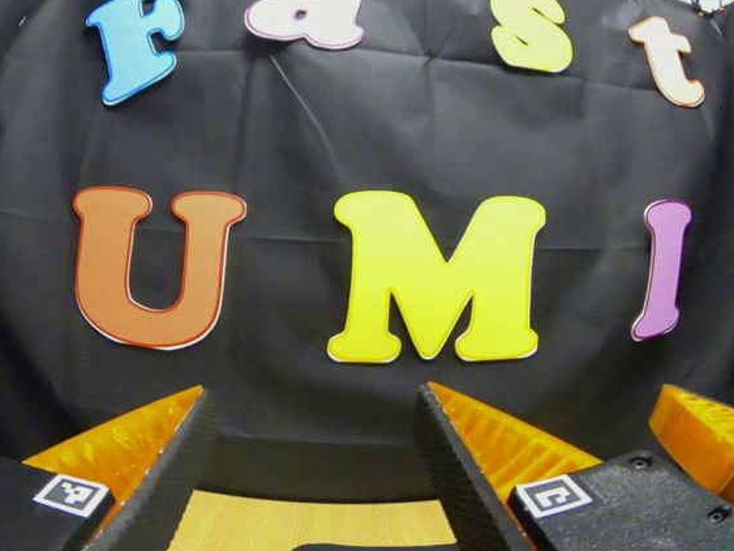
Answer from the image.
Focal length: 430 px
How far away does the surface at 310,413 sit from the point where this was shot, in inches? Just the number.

25.6

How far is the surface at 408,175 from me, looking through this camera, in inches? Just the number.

26.0

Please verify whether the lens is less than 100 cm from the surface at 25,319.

Yep

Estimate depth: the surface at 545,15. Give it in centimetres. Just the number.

67.1

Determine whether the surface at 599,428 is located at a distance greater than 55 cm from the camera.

Yep

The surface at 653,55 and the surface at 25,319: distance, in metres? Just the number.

1.499

